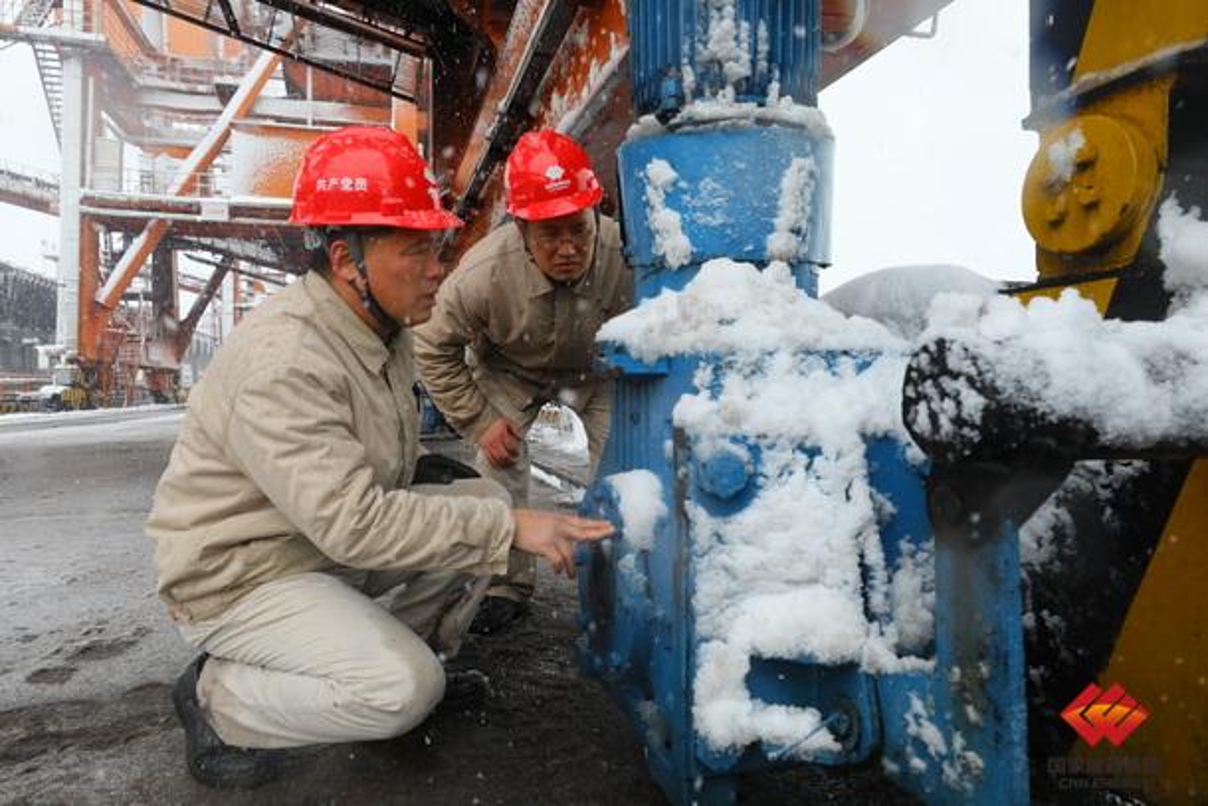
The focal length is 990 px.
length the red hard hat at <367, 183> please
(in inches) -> Measured end to end, the red hard hat at <367, 183> is approximately 11.2 inches.
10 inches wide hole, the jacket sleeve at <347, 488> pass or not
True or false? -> true
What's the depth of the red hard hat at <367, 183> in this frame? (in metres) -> The red hard hat at <367, 183> has a depth from the camera of 1.632 metres.
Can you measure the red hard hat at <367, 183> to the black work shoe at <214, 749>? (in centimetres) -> A straight line from the red hard hat at <367, 183> to the black work shoe at <214, 749> would be 94.0 centimetres long.
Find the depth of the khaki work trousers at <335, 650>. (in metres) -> The khaki work trousers at <335, 650> has a depth from the camera of 1.507 metres.
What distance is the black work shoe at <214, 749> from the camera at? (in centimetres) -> The range from the camera to the black work shoe at <214, 749> is 157.2 centimetres.
